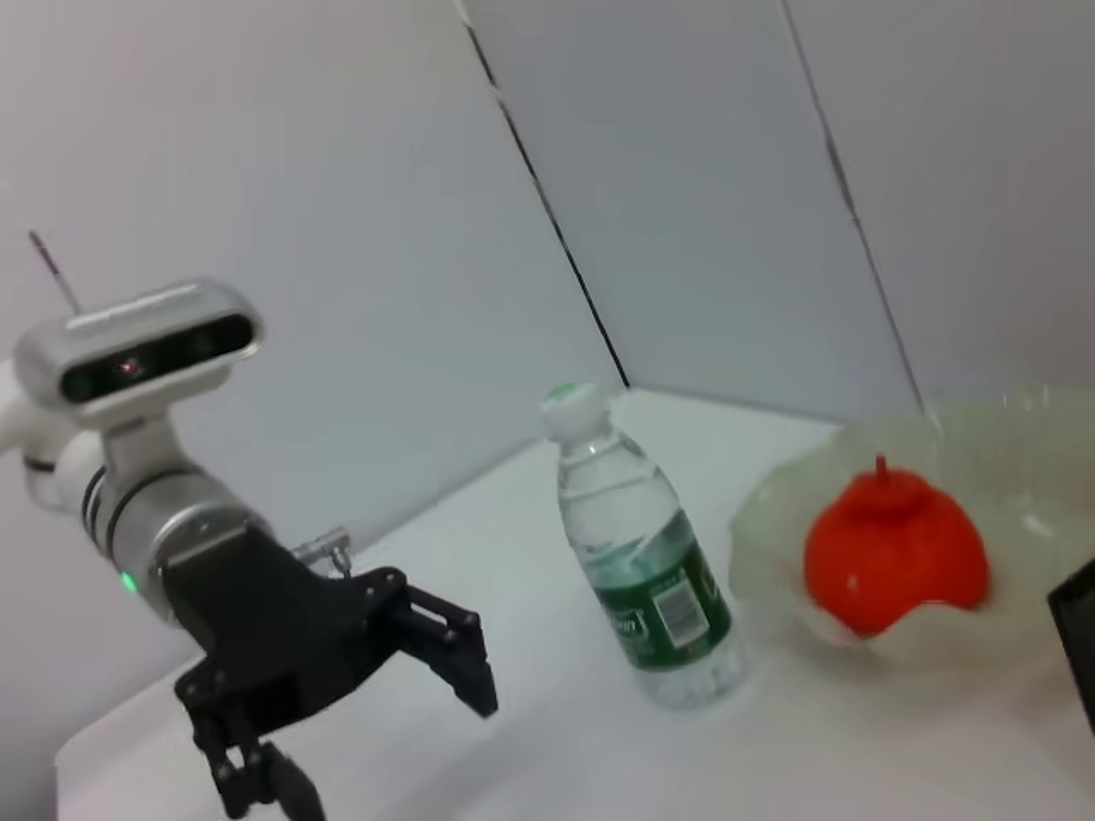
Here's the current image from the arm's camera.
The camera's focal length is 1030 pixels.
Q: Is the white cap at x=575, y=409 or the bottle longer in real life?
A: The bottle
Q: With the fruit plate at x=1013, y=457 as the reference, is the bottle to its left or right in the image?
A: Left
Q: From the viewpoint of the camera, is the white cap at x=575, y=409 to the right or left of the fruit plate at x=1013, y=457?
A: Left
